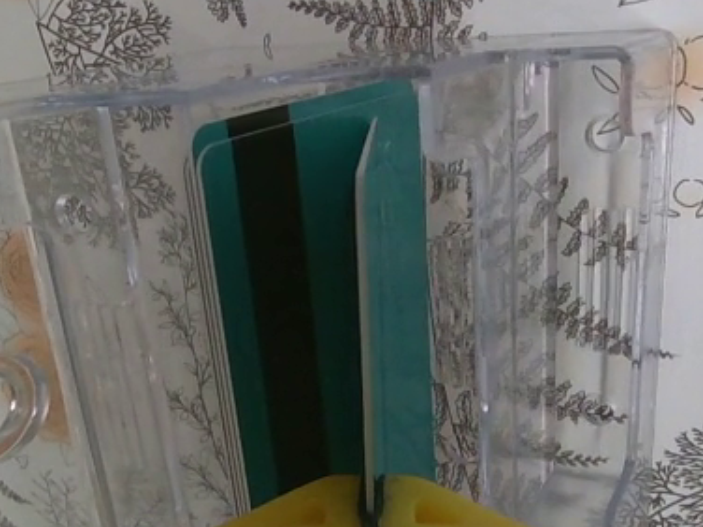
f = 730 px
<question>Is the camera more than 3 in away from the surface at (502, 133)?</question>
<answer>yes</answer>
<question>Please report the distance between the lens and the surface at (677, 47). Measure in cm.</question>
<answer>Approximately 13.2 cm.</answer>
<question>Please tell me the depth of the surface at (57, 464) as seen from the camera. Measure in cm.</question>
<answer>Roughly 25.6 cm from the viewpoint.</answer>
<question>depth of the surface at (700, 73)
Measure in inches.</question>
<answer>Depth: 5.2 in.</answer>
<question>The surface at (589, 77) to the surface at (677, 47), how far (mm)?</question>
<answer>Best guess: 16 mm.</answer>
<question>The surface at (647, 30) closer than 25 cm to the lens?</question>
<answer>yes</answer>
